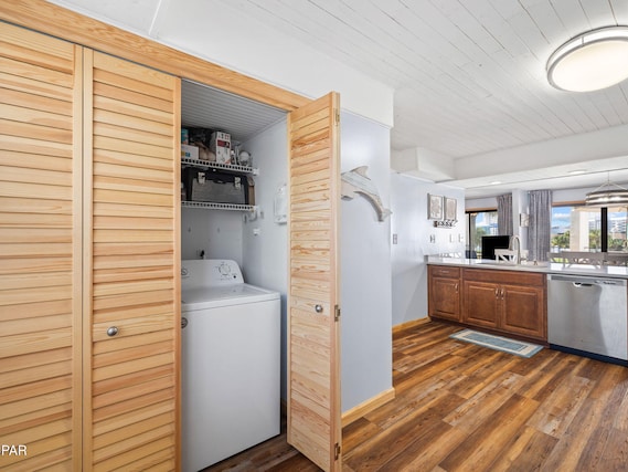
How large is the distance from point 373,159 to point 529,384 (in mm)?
2373

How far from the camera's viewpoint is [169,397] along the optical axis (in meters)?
1.41

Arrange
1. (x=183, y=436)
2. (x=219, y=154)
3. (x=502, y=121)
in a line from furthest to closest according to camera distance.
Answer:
1. (x=502, y=121)
2. (x=219, y=154)
3. (x=183, y=436)

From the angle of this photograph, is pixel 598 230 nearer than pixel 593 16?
No

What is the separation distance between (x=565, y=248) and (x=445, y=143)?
17.0ft

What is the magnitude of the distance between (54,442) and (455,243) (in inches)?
219

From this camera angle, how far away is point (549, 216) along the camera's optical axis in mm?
6945

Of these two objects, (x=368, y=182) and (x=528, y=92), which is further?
(x=528, y=92)

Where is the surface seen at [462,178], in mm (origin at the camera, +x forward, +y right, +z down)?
(4778, 2236, -865)

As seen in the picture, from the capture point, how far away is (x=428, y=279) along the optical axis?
4.82 meters

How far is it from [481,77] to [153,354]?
2.92 meters

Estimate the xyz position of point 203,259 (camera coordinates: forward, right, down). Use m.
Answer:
(2.43, -0.89, 0.19)

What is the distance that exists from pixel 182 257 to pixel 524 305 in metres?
3.90

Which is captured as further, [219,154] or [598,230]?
[598,230]

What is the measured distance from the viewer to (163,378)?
1.40 metres

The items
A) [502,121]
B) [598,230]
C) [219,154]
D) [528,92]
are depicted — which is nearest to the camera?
[219,154]

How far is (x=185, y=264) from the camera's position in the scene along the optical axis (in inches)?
83.2

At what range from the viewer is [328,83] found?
214cm

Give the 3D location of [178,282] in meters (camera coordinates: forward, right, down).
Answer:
(1.46, -0.66, 0.22)

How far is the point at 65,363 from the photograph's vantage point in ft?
3.83

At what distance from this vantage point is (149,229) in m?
1.37

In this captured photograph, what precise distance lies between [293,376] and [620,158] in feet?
13.9

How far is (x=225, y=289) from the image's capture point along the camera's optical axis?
7.15 ft
